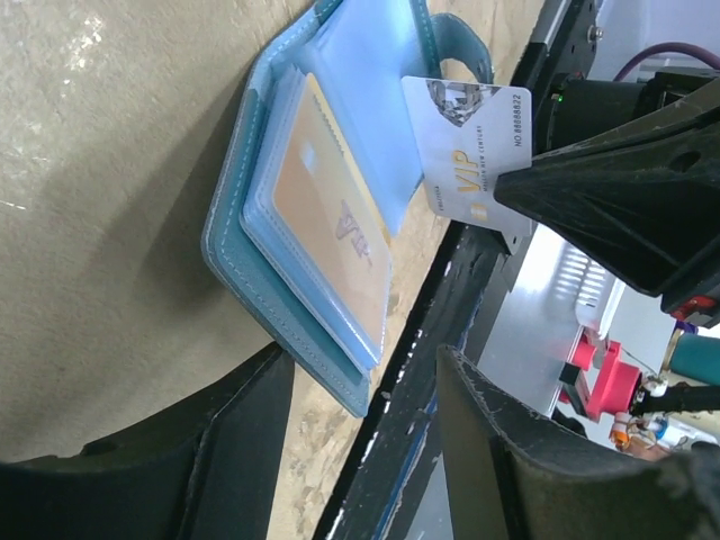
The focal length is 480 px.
camera depth of the point at (189, 479) (cm): 6.9
dist the point at (43, 299) to the point at (620, 361) (cm): 101.8
the point at (506, 259) camera range (cm): 36.4
the point at (261, 35) to the point at (506, 259) straight line (cm): 26.7
the point at (386, 375) distance to camera (cm): 27.9
sensor-to-point at (43, 299) distance (cm): 11.8
